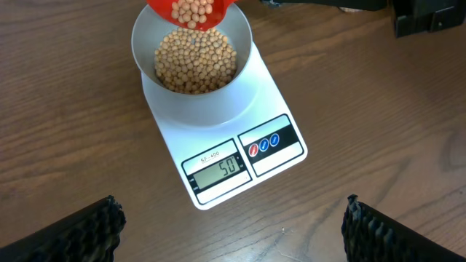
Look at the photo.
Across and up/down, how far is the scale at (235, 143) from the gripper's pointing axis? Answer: 0.001 metres right; 0.065 metres down
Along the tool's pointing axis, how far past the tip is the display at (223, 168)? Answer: 0.161 metres
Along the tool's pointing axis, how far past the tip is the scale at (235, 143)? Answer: 0.177 metres
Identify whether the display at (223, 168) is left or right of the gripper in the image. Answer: left
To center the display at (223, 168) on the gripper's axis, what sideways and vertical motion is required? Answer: 0.012 metres left; 0.090 metres down
